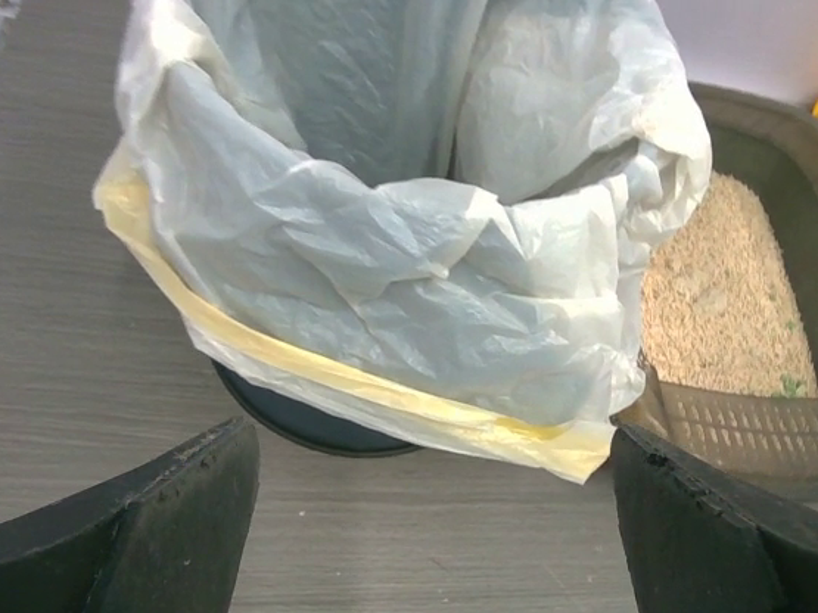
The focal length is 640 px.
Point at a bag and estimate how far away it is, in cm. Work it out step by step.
Position in the image: (410, 295)
Edge pixels: (124, 130), (650, 249)
Apparent size = √((650 − 124)² + (249 − 130)²) = 539 px
Real size ≈ 21.7 cm
Distance = focal length × real size ÷ apparent size = 640 × 21.7 ÷ 539 = 25.8 cm
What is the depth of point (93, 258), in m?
0.460
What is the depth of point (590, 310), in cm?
25.1
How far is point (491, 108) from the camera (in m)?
0.321
